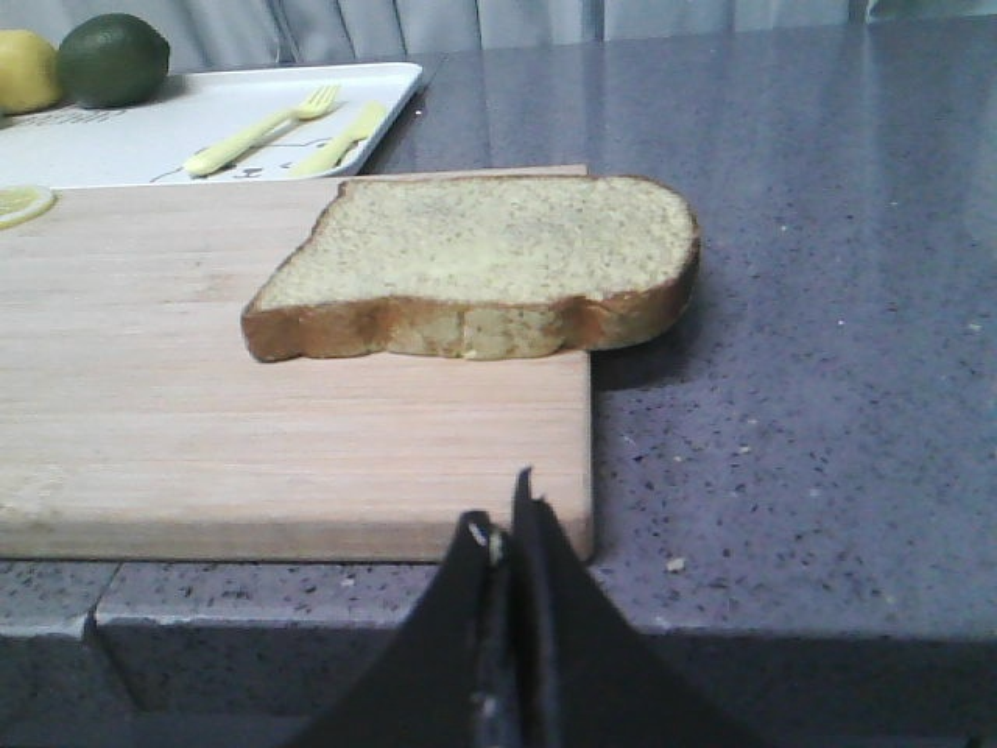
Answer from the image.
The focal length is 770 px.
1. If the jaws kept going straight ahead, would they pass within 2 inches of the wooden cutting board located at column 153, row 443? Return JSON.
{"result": false}
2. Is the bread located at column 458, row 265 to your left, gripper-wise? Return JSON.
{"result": true}
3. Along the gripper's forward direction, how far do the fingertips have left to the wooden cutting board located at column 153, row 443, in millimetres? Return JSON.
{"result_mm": 94}
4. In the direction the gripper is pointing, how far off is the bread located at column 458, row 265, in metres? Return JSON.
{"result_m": 0.151}
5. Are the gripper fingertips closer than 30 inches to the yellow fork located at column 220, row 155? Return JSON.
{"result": true}
